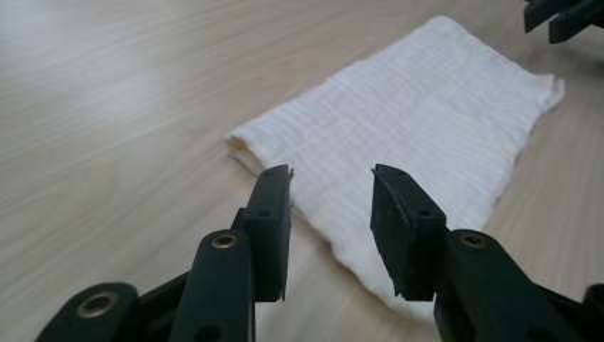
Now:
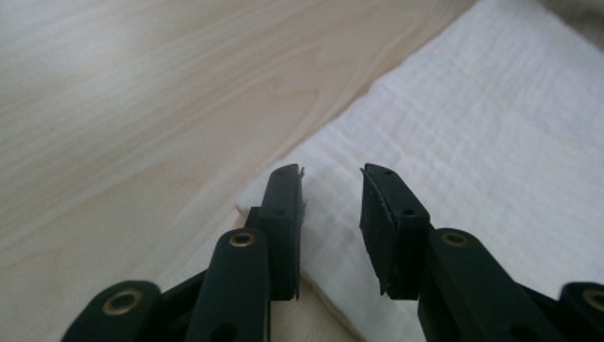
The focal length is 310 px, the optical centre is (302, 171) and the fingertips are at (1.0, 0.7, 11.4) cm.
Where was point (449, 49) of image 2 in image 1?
[386, 56]
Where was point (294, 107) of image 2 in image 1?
[270, 94]
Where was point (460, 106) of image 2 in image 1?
[389, 91]
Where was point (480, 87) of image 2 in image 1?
[406, 80]
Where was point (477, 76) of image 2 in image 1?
[405, 73]
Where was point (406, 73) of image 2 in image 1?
[351, 71]
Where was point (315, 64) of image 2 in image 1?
[289, 69]
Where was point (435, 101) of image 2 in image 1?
[369, 88]
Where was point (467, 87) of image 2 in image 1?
[395, 80]
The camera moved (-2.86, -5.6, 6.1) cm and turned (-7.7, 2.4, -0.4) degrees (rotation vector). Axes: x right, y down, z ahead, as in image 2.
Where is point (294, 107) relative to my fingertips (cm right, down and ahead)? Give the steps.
In image 1: (270, 94)
Lens distortion: small
Without the rotation = (270, 94) rotated by (7.7, -2.4, 0.4) degrees = (256, 47)
Shift in y = 47 - 107 = -60 px
Pixels from centre = 47 - 171 = -124 px
Depth = (focal length * move down - pixels from centre * move ahead) / shift = (310 * (-5.6) - (-124) * 6.1) / (-60) = (-1736 - (-756.4)) / (-60) = -979.6 / (-60) = 16.3 cm
Right of the camera = (x - centre x) * depth / focal length = (294 - 302) * 16.3 / 310 = -0.4 cm
Down from the camera = (y - centre y) * depth / focal length = (107 - 171) * 16.3 / 310 = -3.4 cm
From the fingertips = (right, down, depth) - fingertips = (-0.4, -3.4, 16.3) - (1.0, 0.7, 11.4) = (-1.4, -4.1, 4.9) cm
If I closed now, would that point be between the fingertips? no
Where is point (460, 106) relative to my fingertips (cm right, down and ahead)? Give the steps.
In image 1: (389, 91)
Lens distortion: small
Without the rotation = (389, 91) rotated by (7.7, -2.4, 0.4) degrees = (379, 46)
Shift in x = 379 - 460 = -81 px
Pixels from centre = 379 - 302 = 77 px
Depth = (focal length * move right - pixels from centre * move ahead) / shift = (310 * (-2.86) - 77 * 6.1) / (-81) = (-886.6 - 469.7) / (-81) = -1356.3 / (-81) = 16.7 cm
Right of the camera: about 8.6 cm
Down from the camera: about -3.6 cm
From the fingertips = (right, down, depth) - fingertips = (8.6, -3.6, 16.7) - (1.0, 0.7, 11.4) = (7.6, -4.3, 5.3) cm
If I closed now, would that point be between the fingertips? no
